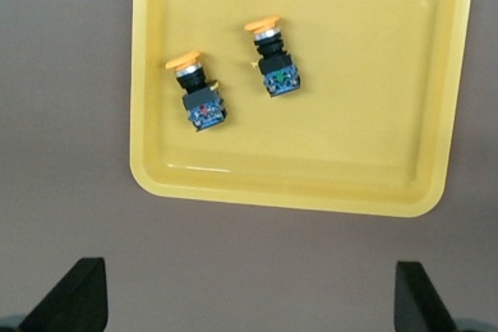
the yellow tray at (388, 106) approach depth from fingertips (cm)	37
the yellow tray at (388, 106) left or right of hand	right
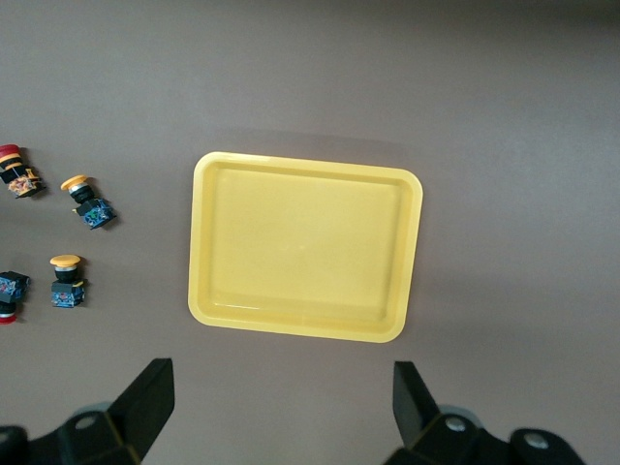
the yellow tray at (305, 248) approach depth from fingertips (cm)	42
